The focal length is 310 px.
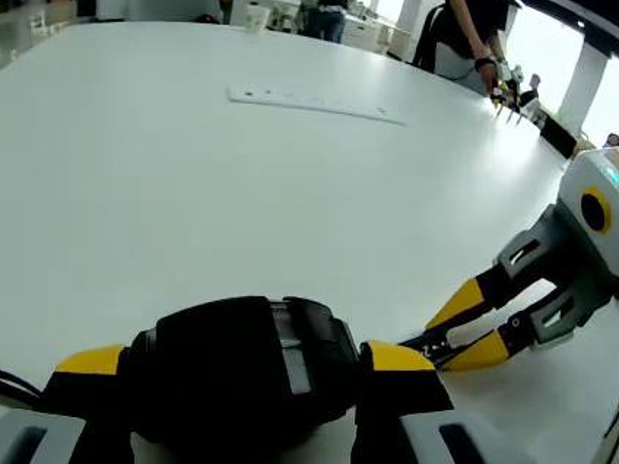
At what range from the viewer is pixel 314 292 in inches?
8.05

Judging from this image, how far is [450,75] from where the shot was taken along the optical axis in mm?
1144

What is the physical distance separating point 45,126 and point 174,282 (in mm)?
261

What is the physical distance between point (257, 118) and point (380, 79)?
48.5 cm

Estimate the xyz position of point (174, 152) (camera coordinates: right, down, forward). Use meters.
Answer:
(-0.125, -0.074, 0.262)

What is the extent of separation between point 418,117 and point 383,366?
0.569 metres

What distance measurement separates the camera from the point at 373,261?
0.242 meters

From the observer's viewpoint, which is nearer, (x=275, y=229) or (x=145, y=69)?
(x=275, y=229)

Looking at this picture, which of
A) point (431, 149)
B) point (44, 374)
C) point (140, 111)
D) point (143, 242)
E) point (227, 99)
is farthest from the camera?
point (431, 149)

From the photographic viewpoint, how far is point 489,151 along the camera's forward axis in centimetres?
58.2

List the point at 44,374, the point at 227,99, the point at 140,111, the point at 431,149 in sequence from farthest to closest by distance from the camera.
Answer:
the point at 431,149 → the point at 227,99 → the point at 140,111 → the point at 44,374

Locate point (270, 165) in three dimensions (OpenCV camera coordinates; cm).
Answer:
(-3.7, -6.4, 29.1)

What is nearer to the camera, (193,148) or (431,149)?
(193,148)

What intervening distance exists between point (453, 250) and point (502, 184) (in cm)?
28.8

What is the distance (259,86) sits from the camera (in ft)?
1.429

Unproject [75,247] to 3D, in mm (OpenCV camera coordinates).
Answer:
(-154, 14, 162)

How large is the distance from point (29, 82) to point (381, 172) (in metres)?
0.544

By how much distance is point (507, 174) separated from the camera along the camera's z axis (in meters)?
0.519

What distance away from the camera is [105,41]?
47.4 cm

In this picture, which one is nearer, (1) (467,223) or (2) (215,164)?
(2) (215,164)

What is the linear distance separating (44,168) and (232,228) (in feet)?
0.610

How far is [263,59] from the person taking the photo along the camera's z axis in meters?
0.557

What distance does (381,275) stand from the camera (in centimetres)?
23.5
